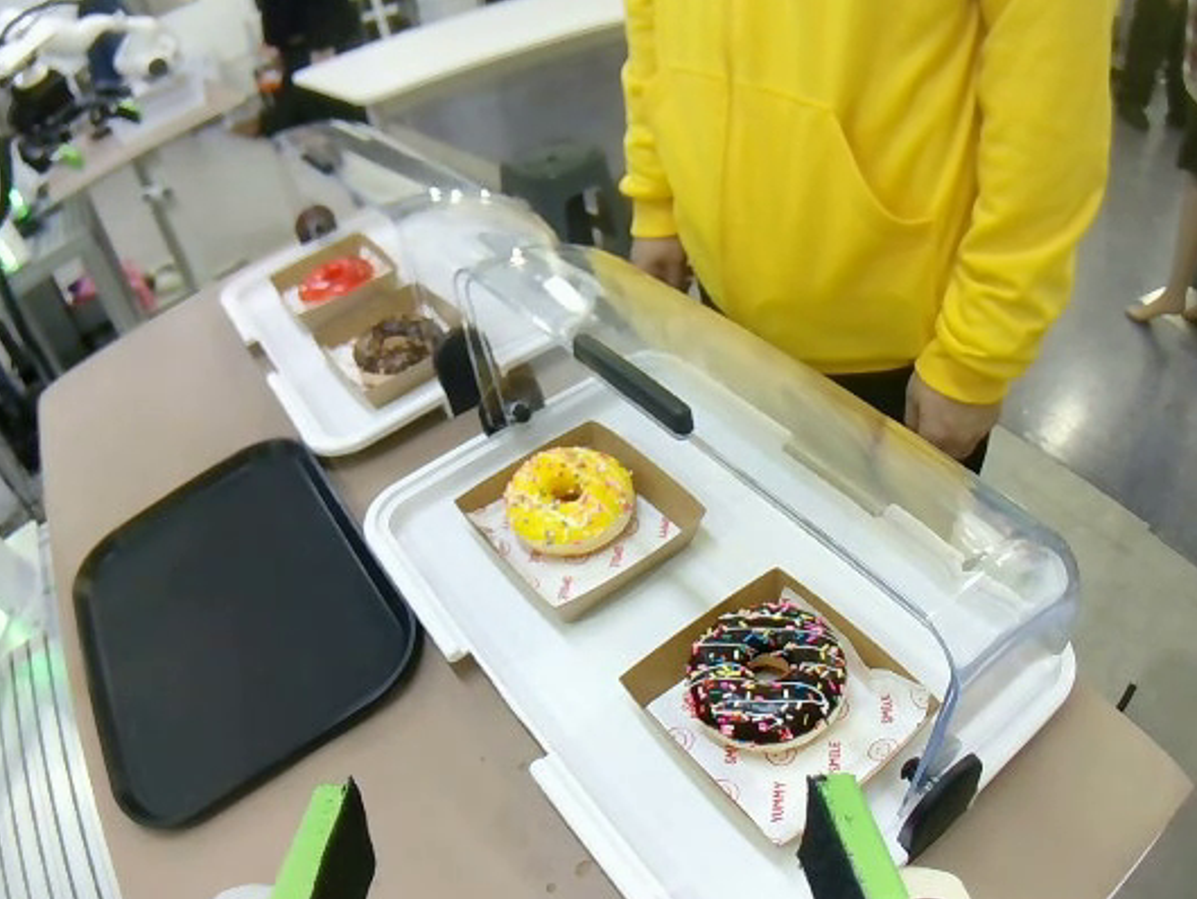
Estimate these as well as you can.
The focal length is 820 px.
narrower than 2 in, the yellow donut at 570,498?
no
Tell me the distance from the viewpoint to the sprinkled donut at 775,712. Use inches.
I'd estimate 17.7 in.
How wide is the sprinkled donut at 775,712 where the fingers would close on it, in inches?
It measures about 3.6 in.
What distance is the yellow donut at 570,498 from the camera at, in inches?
Estimated at 23.4 in.
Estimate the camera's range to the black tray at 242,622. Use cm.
Depth: 59.0 cm.
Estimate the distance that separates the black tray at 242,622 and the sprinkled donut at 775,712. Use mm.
roughly 414 mm
